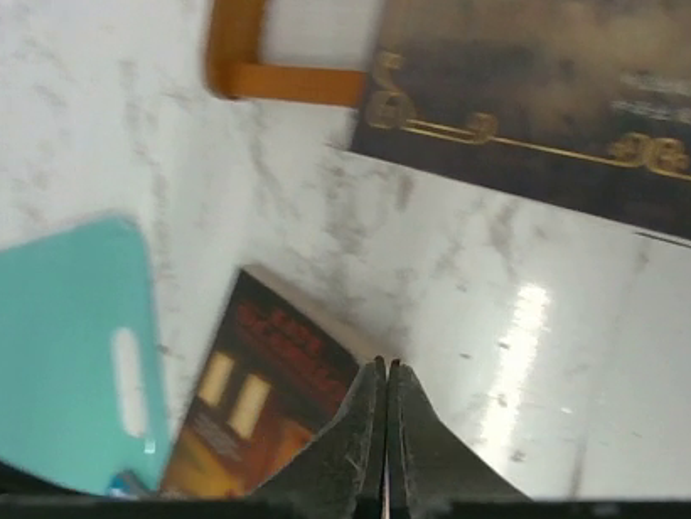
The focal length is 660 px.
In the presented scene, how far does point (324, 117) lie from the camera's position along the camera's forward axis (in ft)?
1.348

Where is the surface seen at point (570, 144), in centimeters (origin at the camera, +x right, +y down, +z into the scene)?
(4.2, -2.2, 12.1)

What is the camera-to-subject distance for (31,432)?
574mm

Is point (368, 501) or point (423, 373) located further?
point (423, 373)

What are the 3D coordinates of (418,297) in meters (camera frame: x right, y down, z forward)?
(0.042, 0.022, 0.374)

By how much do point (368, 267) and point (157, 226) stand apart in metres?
0.181

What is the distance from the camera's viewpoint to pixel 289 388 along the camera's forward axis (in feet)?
1.297

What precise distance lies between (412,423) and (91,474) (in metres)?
0.497

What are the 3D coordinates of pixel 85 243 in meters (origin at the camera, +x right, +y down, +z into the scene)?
(-0.204, -0.012, 0.534)

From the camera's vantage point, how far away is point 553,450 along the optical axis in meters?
0.330

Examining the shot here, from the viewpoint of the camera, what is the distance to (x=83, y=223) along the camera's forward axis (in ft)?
1.761

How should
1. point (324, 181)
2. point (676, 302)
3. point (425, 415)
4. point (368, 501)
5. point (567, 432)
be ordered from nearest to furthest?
point (368, 501) → point (425, 415) → point (676, 302) → point (567, 432) → point (324, 181)

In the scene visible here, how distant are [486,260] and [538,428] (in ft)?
0.305

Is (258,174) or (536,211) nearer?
(536,211)

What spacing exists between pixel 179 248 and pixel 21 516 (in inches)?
17.92

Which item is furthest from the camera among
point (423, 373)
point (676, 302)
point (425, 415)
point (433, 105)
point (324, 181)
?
point (324, 181)

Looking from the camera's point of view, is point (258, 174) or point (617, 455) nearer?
point (617, 455)

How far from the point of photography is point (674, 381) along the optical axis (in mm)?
298

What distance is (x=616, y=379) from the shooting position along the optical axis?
313 millimetres

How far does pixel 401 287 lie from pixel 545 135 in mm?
258

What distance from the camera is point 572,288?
1.069ft

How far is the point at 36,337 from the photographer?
56.9 centimetres

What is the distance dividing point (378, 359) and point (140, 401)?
39.9 centimetres
